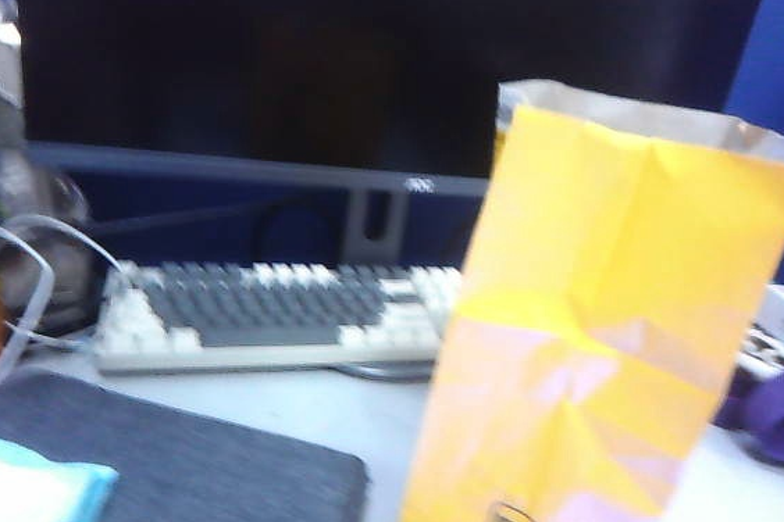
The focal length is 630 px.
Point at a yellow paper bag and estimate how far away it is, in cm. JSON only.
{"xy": [595, 353], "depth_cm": 22.6}
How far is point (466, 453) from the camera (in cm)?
25.2
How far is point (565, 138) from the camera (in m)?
0.21
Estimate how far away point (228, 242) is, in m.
0.67
